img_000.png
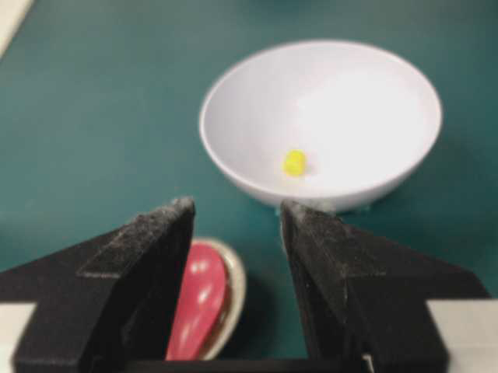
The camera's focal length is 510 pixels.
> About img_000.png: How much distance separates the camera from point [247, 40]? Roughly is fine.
521 mm
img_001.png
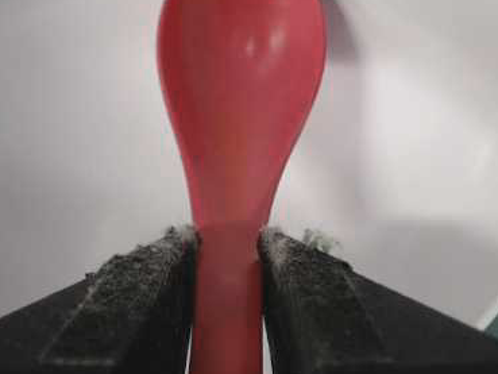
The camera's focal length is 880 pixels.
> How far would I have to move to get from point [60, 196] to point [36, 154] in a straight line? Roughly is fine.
13 mm
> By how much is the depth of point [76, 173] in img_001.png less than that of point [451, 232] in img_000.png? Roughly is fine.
100 mm
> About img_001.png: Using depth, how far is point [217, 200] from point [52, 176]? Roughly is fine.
76 mm
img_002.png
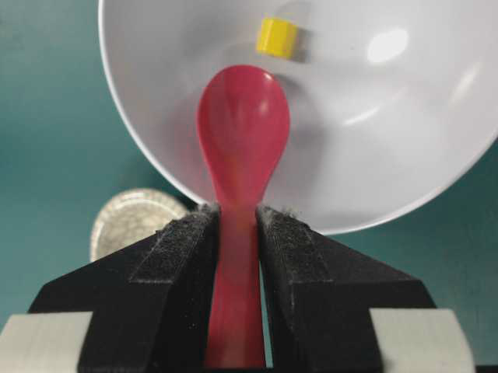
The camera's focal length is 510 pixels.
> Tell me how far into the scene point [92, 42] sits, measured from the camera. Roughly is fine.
259 mm
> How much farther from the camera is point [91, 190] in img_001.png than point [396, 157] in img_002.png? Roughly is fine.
37 mm
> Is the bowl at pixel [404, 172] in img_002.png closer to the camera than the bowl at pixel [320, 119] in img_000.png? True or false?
True
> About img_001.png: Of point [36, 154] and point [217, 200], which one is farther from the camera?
Point [36, 154]
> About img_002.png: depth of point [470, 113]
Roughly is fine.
185 mm
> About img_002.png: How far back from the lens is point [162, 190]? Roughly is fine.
270 mm
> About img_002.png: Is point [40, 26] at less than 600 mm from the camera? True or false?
True
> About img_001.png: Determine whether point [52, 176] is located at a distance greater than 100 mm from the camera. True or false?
True
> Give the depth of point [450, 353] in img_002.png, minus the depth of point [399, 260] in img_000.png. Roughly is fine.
-27 mm
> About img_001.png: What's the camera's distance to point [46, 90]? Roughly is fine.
228 mm
